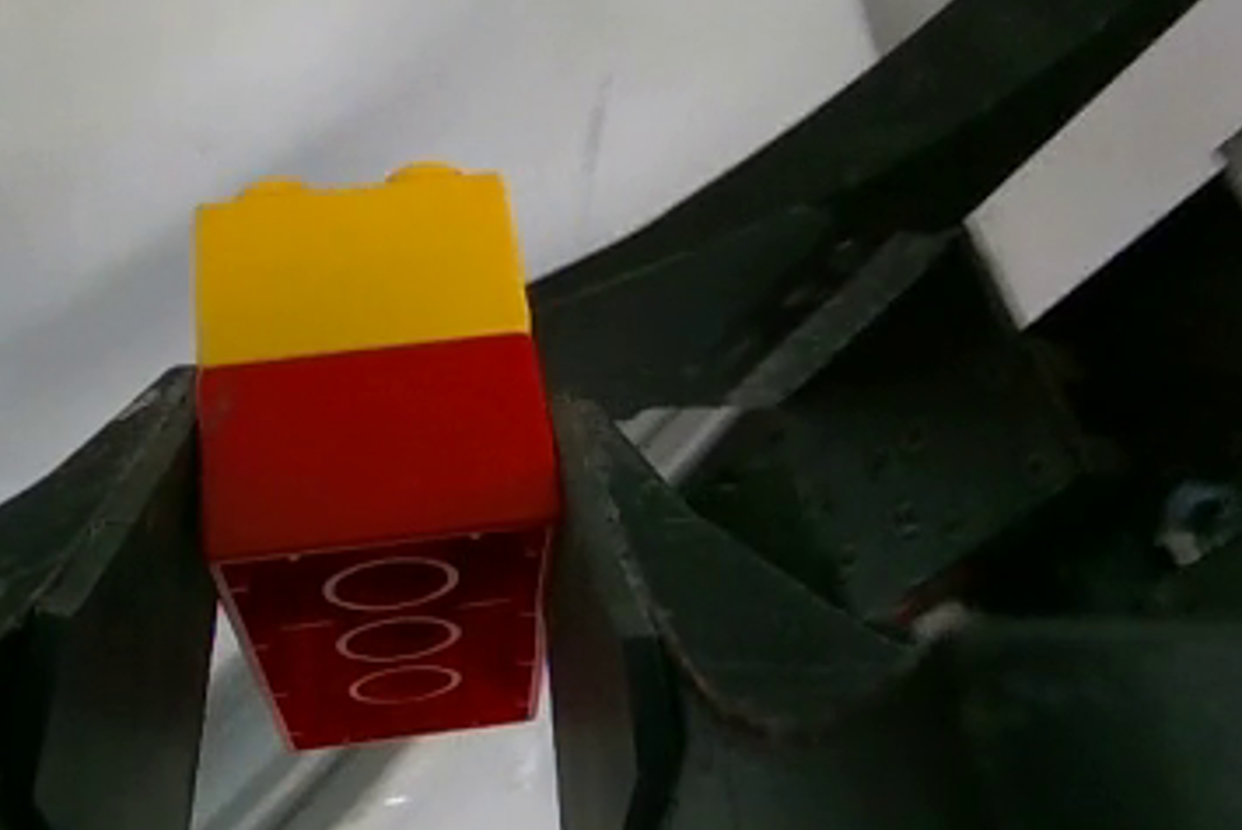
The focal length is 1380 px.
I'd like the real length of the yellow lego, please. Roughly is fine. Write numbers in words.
three centimetres
